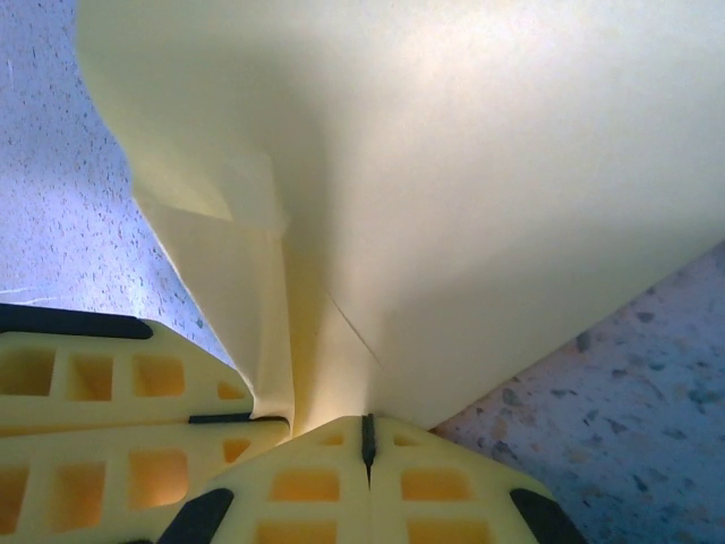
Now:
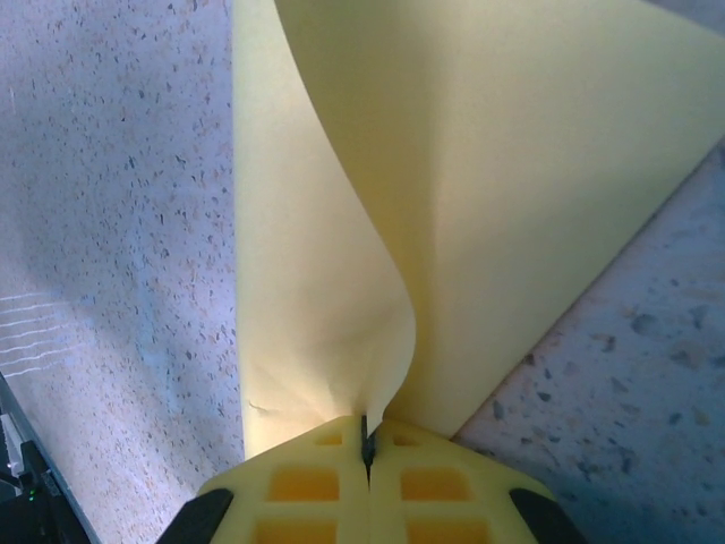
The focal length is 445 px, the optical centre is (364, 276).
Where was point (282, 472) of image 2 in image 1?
on the gripper
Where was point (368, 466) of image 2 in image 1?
on the gripper
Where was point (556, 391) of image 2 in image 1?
[661, 308]
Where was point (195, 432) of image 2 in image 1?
hidden
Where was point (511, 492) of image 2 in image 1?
on the gripper
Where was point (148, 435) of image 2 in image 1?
hidden
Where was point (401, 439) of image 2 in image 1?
on the gripper
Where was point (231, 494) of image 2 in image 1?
on the gripper
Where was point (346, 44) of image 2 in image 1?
out of view
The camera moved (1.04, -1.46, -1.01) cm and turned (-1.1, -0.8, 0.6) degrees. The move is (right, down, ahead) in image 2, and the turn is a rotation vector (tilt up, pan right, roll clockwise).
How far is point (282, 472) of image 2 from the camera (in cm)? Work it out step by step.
Same point in image 1: it moves with the camera, so can't triangulate
Estimated depth ~ 7.0 cm
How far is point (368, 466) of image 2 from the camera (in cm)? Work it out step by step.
Same point in image 1: it moves with the camera, so can't triangulate
Estimated depth ~ 7.0 cm
